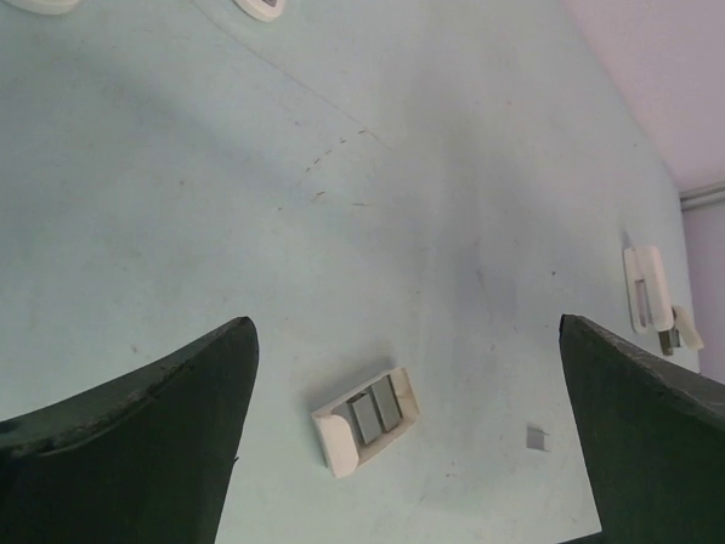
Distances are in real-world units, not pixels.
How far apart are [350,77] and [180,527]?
27.4cm

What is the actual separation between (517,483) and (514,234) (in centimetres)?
19.3

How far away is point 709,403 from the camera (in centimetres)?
7.9

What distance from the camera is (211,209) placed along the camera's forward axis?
236 millimetres

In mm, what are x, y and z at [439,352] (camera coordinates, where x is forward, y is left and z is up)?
(326, -49, -51)

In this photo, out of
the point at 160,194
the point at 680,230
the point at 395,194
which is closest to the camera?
the point at 160,194

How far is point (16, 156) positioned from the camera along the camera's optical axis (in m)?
0.19

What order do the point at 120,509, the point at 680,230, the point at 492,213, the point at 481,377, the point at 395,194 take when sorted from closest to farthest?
1. the point at 120,509
2. the point at 395,194
3. the point at 481,377
4. the point at 492,213
5. the point at 680,230

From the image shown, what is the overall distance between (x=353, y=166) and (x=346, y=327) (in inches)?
3.72

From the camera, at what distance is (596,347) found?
0.382 ft

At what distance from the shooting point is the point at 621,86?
72.8cm

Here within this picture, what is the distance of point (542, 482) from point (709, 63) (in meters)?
0.62

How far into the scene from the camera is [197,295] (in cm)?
22.4

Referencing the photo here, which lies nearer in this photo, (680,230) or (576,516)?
(576,516)

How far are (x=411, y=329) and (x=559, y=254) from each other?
237mm

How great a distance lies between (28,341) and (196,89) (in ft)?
0.41

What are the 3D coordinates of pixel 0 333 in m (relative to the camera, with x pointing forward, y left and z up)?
(0.176, 0.114, -0.019)

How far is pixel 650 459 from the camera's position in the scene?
0.09 meters

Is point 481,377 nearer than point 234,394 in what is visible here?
No

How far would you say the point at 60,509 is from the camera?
71mm

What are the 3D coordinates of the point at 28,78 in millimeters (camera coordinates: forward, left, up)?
(196, 118, 69)

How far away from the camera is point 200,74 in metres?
0.24

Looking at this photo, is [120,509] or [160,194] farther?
[160,194]
